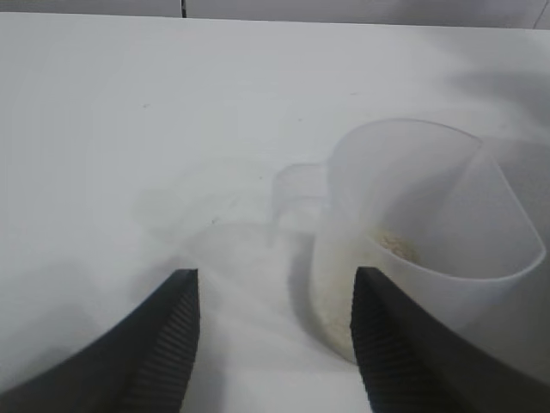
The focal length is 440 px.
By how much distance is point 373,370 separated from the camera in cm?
10.4

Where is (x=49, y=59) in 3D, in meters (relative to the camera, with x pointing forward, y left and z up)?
(0.301, 0.157, 0.090)

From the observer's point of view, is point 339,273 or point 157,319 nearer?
point 157,319

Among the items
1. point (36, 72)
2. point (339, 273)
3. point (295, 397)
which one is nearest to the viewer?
point (295, 397)

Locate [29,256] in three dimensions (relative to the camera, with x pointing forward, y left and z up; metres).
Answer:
(0.191, 0.108, -0.028)

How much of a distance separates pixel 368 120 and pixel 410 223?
86 mm

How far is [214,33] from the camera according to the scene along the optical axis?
1.187ft

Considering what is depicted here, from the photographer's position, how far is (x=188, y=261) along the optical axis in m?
0.197

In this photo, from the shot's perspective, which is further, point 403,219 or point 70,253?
point 403,219

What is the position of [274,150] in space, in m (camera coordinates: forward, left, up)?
(0.258, 0.004, 0.025)

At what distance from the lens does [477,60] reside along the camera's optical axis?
1.245ft

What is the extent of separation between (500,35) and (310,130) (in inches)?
10.39

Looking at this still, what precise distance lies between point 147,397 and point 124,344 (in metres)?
0.010

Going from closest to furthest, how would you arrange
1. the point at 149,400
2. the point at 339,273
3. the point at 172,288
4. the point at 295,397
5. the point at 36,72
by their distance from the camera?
the point at 149,400
the point at 172,288
the point at 295,397
the point at 339,273
the point at 36,72

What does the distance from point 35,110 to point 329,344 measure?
0.211 metres

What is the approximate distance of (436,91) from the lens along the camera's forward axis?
0.332 metres

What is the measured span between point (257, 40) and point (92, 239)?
0.228 m

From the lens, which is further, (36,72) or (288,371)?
(36,72)

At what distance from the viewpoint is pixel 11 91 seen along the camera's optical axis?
0.885ft

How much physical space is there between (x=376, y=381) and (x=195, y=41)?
0.307m

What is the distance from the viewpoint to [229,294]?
189mm

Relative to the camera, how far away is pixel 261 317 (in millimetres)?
185

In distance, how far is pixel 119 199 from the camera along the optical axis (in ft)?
0.710
